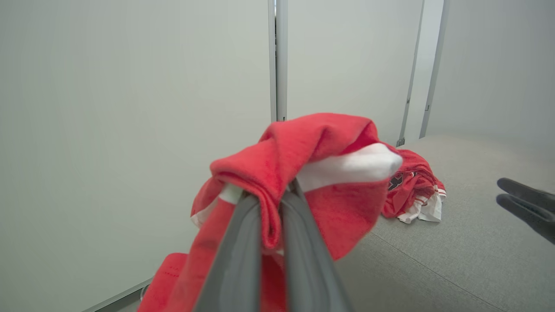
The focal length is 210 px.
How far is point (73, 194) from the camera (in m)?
0.487
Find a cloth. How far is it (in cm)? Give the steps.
Position in the image: (417, 194)
Edges: (410, 223), (424, 159)
Apparent size = sqrt((424 - 410)^2 + (223 - 159)^2) = 66 px
True size ≈ 13.6 cm
Distance from the camera = focal length * true size / apparent size = 210 * 13.6 / 66 = 43.3 cm
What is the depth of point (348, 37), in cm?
92.0
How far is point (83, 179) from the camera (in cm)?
49.2
